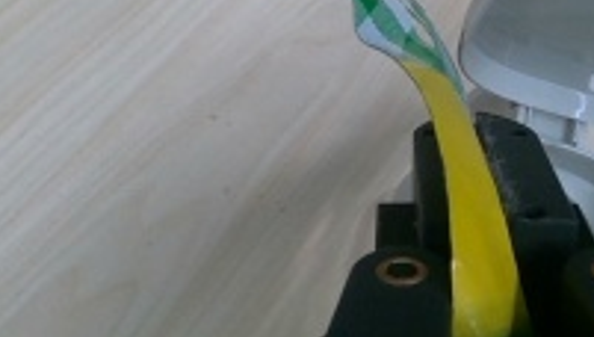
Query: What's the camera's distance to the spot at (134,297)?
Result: It's about 0.270 m away.
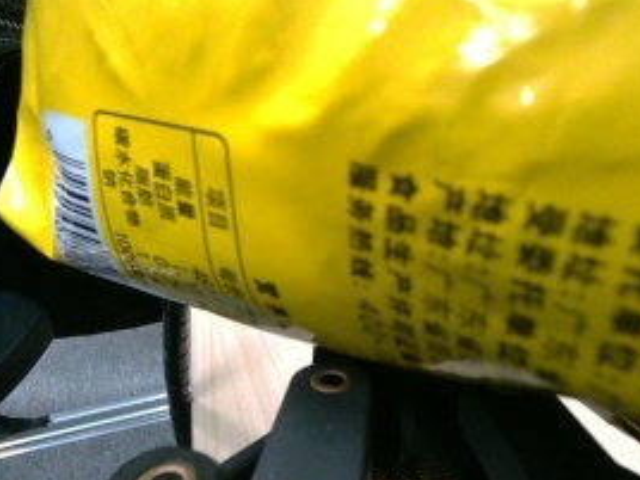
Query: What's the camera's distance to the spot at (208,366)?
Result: It's about 0.286 m away.
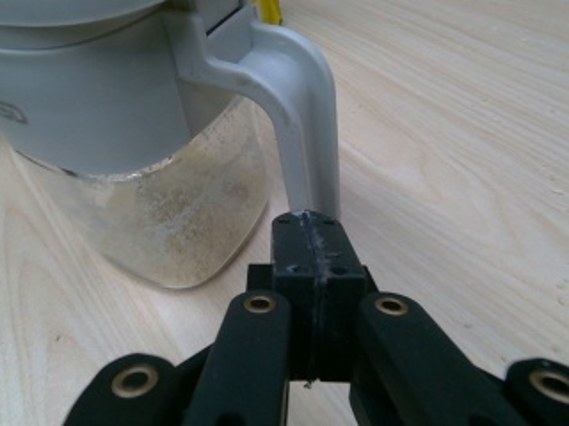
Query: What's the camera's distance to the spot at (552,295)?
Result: It's about 0.144 m away.
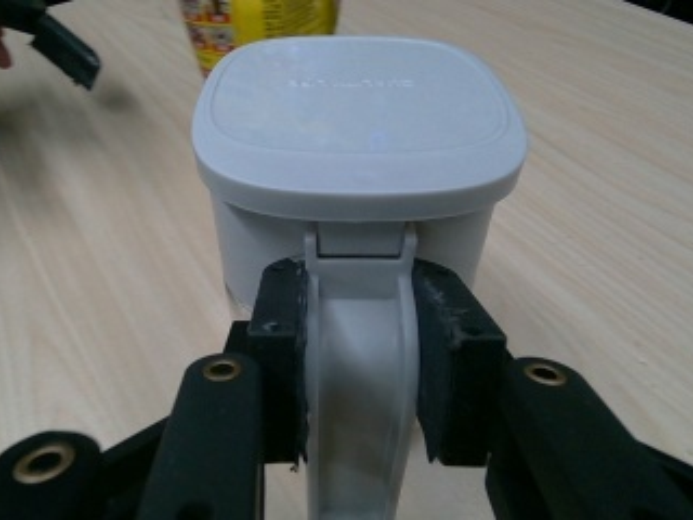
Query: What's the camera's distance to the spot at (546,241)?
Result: It's about 0.245 m away.
